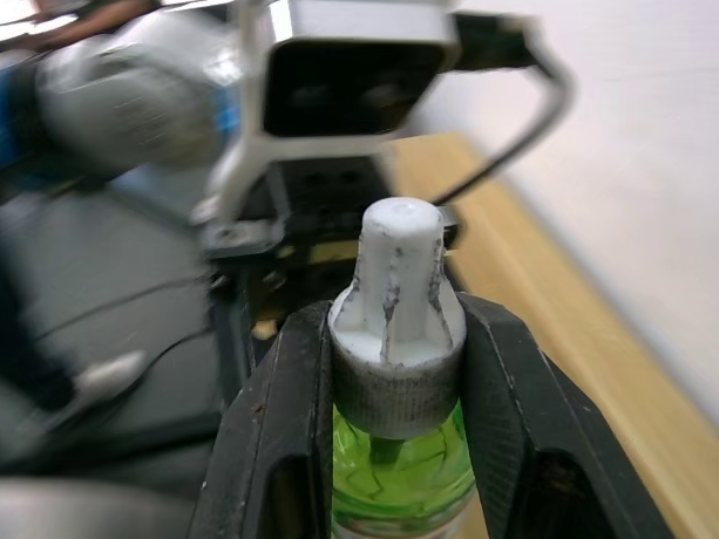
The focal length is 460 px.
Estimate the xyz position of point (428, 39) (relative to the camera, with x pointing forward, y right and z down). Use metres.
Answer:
(0.099, 0.015, -0.051)

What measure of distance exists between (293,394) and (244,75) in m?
0.081

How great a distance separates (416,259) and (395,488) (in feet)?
0.187

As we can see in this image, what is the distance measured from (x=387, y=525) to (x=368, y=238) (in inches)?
2.79

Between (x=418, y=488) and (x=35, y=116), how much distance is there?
22.6cm

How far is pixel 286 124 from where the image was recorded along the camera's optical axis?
118mm

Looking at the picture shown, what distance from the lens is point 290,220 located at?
0.126 m

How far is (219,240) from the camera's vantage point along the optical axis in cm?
13.2

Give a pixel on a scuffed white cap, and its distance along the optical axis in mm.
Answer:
(394, 319), 77 mm

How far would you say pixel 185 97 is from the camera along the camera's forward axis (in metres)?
0.191

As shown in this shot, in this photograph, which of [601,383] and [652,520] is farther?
[601,383]

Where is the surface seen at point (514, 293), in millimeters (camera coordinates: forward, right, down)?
(372, 126, 19)

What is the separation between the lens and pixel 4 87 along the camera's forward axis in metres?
0.203

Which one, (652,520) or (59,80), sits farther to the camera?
(59,80)

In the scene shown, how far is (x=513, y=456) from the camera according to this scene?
0.064 metres

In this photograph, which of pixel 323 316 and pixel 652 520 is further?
pixel 323 316

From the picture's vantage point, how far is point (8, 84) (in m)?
0.203

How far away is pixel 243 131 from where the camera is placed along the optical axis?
0.124 meters
